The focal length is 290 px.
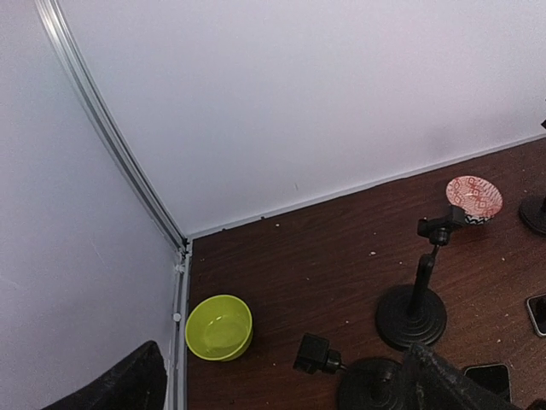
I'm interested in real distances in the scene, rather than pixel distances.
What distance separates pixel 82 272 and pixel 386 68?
637 mm

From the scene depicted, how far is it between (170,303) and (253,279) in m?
0.203

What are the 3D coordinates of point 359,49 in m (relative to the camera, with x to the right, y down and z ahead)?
(0.149, -0.310, 0.467)

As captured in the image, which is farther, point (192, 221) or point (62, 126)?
point (192, 221)

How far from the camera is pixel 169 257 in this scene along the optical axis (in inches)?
24.95

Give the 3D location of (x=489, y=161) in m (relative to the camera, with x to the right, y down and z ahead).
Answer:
(0.535, -0.135, 0.594)

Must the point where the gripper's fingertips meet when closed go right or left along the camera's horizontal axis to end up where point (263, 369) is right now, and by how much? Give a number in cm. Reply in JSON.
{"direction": "left", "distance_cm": 2.7}

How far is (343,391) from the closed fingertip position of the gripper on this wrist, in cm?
30.9

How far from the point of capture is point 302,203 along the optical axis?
0.658 m

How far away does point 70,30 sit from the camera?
1.152 ft

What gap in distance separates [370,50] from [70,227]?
0.594 m

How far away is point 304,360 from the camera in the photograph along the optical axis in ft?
0.765

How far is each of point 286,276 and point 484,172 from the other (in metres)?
0.529

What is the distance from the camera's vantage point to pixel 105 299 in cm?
37.2

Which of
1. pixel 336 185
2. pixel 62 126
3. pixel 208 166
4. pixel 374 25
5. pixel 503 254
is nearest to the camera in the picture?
pixel 62 126

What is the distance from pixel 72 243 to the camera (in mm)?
335

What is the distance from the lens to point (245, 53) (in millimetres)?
451

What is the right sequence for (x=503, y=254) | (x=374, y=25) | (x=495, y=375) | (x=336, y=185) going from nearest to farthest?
(x=495, y=375), (x=503, y=254), (x=374, y=25), (x=336, y=185)

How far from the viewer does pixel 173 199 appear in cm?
61.9

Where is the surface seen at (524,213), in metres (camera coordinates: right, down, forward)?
(0.494, 0.001, 0.437)

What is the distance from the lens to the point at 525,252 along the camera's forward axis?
396 mm

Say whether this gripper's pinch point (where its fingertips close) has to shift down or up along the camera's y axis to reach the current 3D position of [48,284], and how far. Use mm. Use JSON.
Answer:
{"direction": "down", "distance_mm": 35}

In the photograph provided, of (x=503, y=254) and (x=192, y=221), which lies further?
(x=192, y=221)

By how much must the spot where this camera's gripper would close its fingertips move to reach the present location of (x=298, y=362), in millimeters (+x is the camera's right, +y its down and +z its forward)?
(16, 94, 164)

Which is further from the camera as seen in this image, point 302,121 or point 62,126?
point 302,121

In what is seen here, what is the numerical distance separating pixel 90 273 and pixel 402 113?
0.658 m

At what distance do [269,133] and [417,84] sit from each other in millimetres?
335
